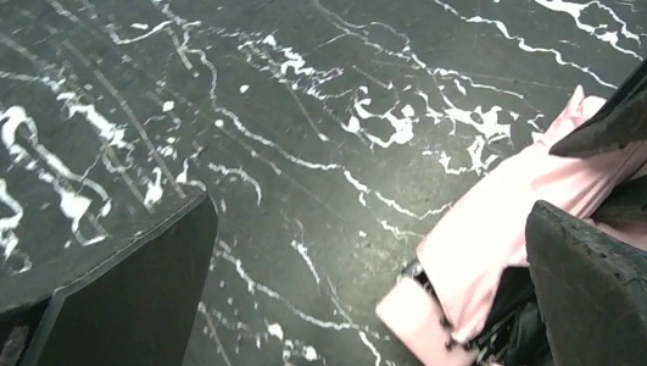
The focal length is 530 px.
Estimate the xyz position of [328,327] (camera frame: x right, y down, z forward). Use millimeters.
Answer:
(4, 77, 289)

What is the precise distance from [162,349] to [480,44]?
0.270 metres

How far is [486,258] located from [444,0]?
0.184 metres

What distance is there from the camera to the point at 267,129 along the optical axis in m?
0.325

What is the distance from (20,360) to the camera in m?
0.075

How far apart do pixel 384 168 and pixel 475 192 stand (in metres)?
0.072

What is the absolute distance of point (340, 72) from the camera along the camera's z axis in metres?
0.328

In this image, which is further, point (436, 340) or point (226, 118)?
point (226, 118)

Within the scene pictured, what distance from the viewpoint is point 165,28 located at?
0.356 metres

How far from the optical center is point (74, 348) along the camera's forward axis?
8.7 centimetres

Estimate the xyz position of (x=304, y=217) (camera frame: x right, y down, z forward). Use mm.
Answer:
(-10, 19, 307)

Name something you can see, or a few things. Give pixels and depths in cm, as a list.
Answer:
- pink handle (422, 321): 24.7 cm

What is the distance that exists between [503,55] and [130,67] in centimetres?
24.0

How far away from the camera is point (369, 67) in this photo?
1.072 ft

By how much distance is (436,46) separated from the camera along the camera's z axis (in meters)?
0.324

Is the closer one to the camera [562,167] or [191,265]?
[191,265]

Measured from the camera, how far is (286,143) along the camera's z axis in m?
0.320

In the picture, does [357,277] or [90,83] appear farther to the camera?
[90,83]
